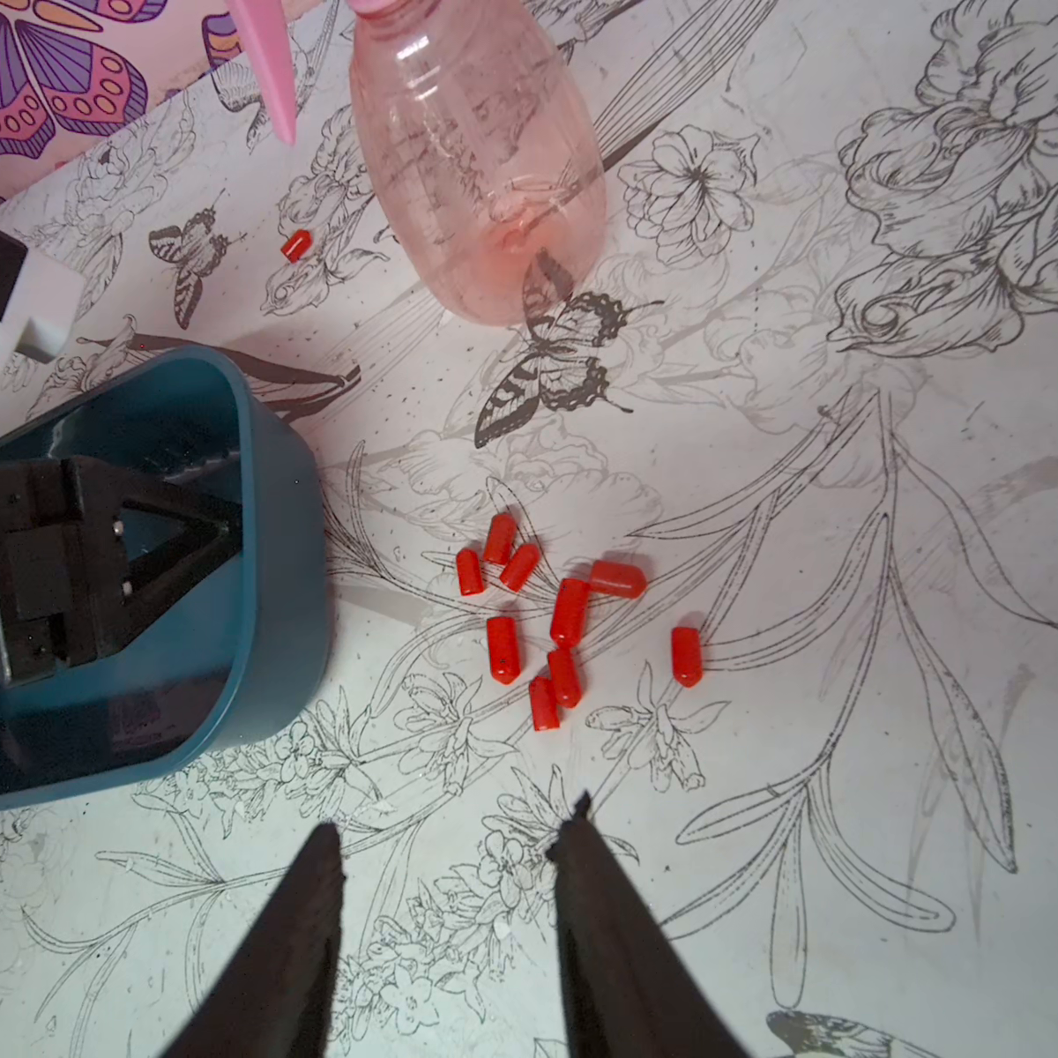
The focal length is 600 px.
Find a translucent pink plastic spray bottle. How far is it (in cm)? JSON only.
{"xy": [474, 183], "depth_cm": 20.2}
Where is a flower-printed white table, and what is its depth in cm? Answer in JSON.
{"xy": [902, 733], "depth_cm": 17.5}
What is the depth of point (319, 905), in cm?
7.7
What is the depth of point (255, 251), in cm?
36.0
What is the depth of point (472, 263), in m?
0.228
